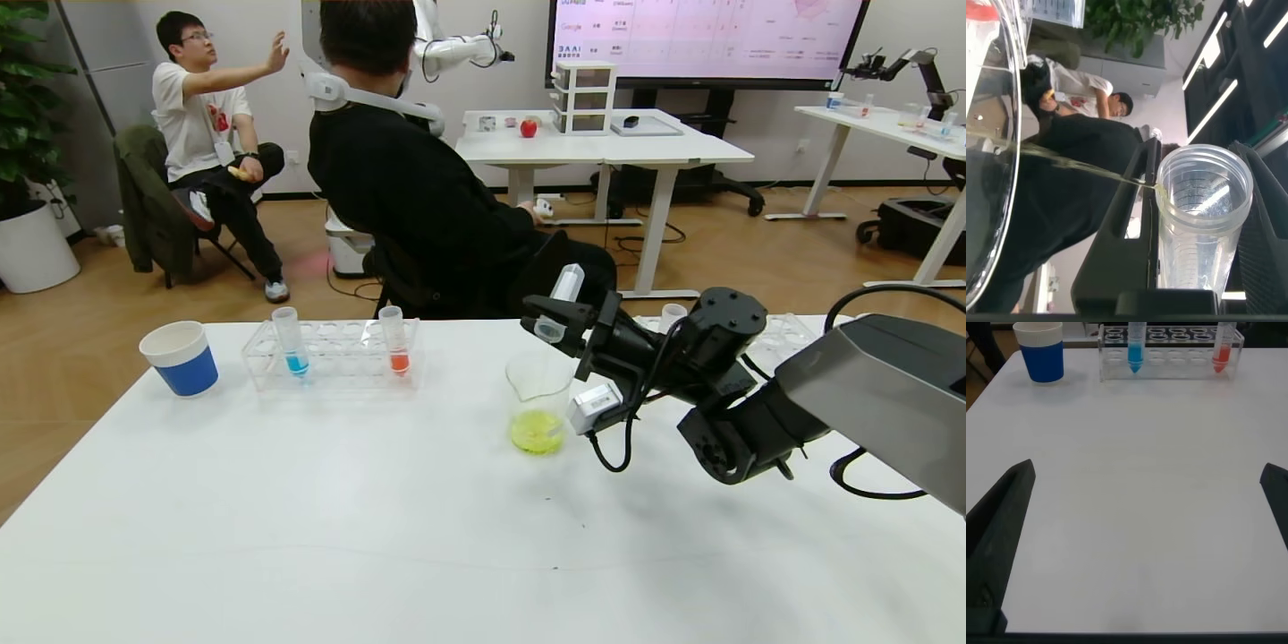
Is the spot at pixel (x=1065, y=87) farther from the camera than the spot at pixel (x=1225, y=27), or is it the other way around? The spot at pixel (x=1225, y=27).
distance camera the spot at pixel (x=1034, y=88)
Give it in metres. Around 1.94 metres.
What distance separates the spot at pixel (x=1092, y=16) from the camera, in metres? Around 2.70 metres.
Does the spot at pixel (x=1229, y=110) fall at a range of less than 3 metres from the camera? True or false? False.
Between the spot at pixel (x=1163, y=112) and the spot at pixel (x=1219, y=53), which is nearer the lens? The spot at pixel (x=1163, y=112).
